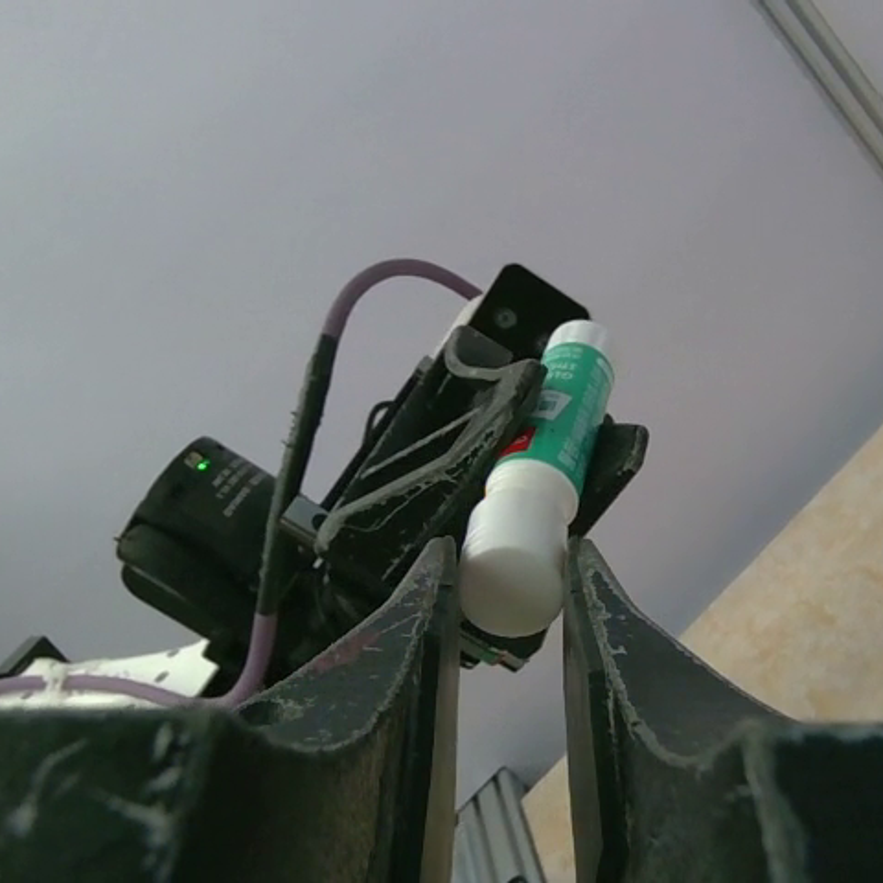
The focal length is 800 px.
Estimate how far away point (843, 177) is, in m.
0.803
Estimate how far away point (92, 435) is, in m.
0.696
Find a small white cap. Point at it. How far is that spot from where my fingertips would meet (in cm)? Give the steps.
Where the fingertips would meet: pixel (518, 557), depth ~ 14.9 cm
Small white cap: pixel (514, 543), depth ~ 13.7 cm
Forward = object depth - fingertip depth = 13.7 - 14.9 = -1.2 cm
Right of the fingertips ~ 0.0 cm
Down from the fingertips ~ -0.4 cm
Total distance = sqrt(forward**2 + right**2 + down**2) = sqrt((-1.2)**2 + 0.0**2 + (-0.4)**2) = 1.3 cm
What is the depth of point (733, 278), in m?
0.798
